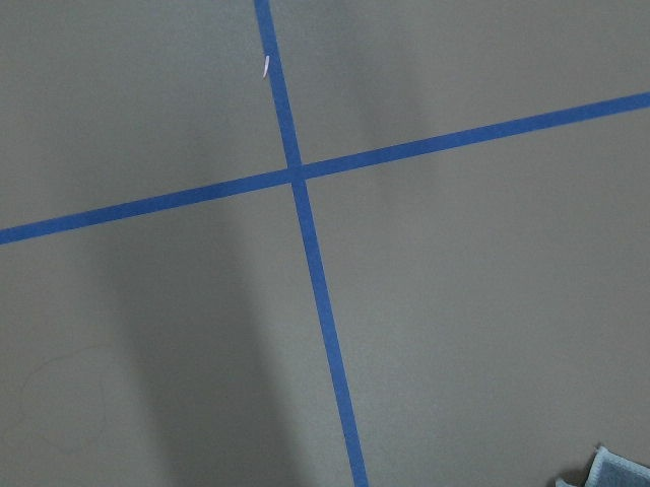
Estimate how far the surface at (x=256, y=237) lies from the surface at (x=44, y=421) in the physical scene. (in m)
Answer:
Approximately 0.203 metres.
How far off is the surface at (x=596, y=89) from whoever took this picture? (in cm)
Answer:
Depth: 32.0 centimetres.
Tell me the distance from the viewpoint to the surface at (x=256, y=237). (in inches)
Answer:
The surface at (x=256, y=237) sits about 12.9 inches away.
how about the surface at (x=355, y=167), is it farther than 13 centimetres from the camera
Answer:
Yes.
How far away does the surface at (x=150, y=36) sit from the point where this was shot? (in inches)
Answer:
It's 12.6 inches away.
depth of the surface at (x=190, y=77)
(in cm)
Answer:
32.1 centimetres.
